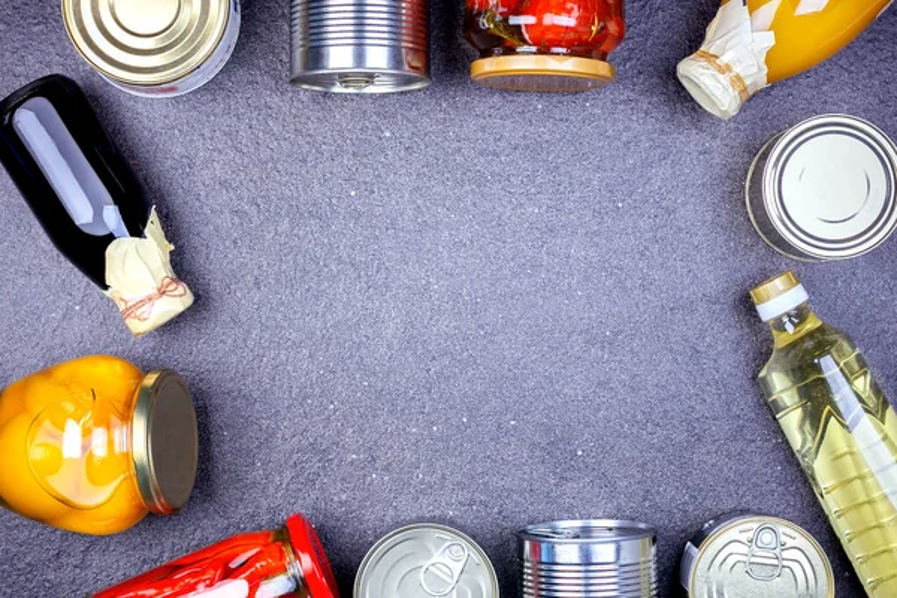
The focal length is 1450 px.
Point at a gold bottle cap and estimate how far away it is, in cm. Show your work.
Position in the image: (165, 441)
Edge pixels: (163, 370), (166, 513)
Apparent size = √((166 − 163)² + (513 − 370)²) = 143 px
True size ≈ 8.0 cm
Distance from the camera = focal length × true size / apparent size = 1450 × 8.0 / 143 = 81.1 cm
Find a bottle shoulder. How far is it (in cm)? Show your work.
Position in the image: (812, 353)
Edge pixels: (760, 371), (852, 341)
Apparent size = √((852 − 760)² + (371 − 341)²) = 97 px
True size ≈ 5.7 cm
Distance from the camera = focal length × true size / apparent size = 1450 × 5.7 / 97 = 85.2 cm
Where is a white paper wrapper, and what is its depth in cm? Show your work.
Position in the image: (145, 280)
Edge pixels: (153, 208), (154, 329)
Apparent size = √((154 − 153)² + (329 − 208)²) = 121 px
True size ≈ 6.8 cm
Distance from the camera = focal length × true size / apparent size = 1450 × 6.8 / 121 = 81.5 cm
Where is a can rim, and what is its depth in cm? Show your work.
Position in the image: (588, 525)
Edge pixels: (518, 532), (655, 529)
Apparent size = √((655 − 518)² + (532 − 529)²) = 137 px
True size ≈ 7.8 cm
Distance from the camera = focal length × true size / apparent size = 1450 × 7.8 / 137 = 82.6 cm
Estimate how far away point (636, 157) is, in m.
0.87
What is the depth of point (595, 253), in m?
0.87
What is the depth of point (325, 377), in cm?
86.5
